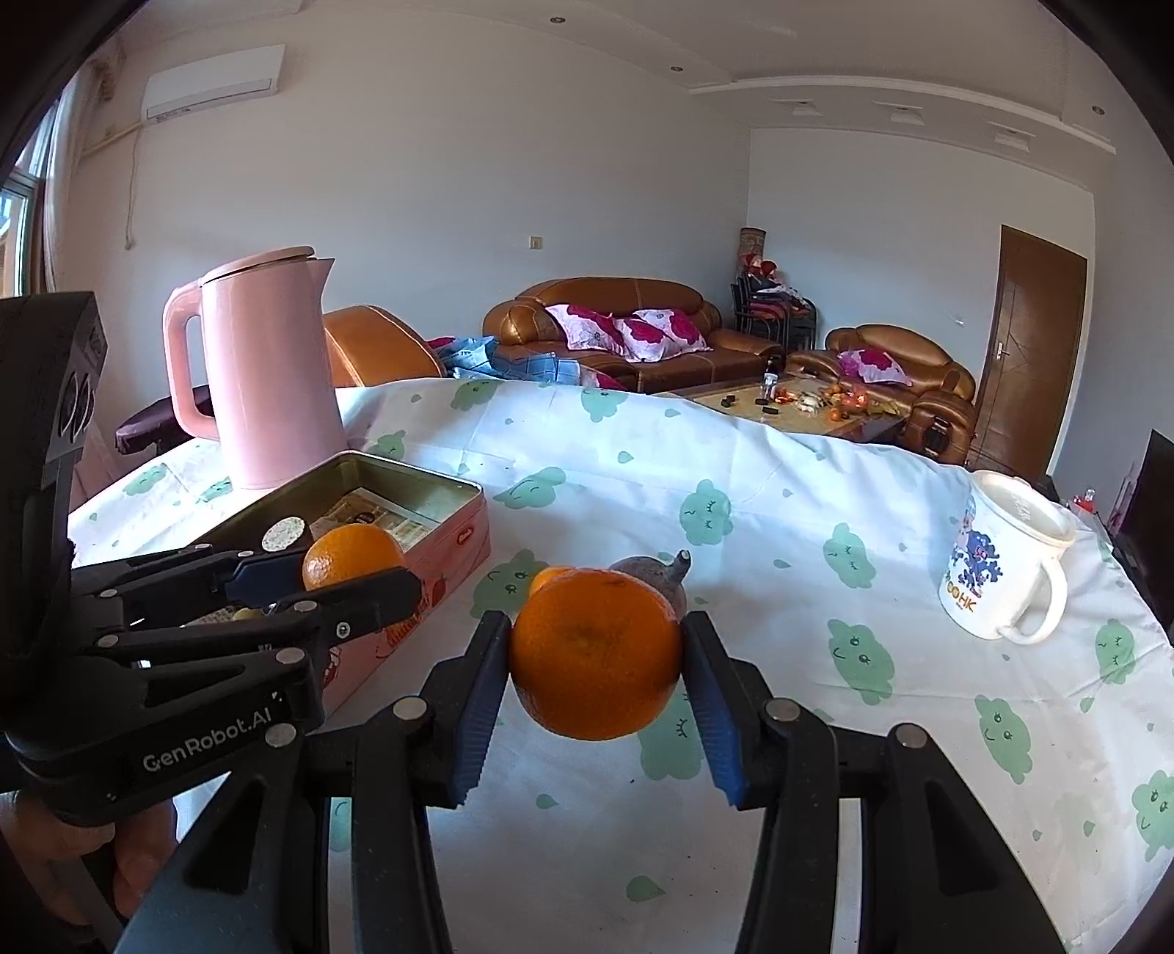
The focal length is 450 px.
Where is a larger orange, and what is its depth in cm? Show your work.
Location: (596, 637)
Endpoints: (510, 650), (680, 659)
Size in the image = √((680 - 510)² + (659 - 650)²) = 170 px
Actual size ≈ 4.2 cm
Depth = focal length · actual size / size in the image = 450 · 4.2 / 170 = 11.1 cm
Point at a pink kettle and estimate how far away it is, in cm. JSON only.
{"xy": [275, 425], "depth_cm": 33.1}
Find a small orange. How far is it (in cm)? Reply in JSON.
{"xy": [352, 551], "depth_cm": 14.0}
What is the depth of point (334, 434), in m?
0.395
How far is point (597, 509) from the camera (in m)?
0.356
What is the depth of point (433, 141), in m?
1.832
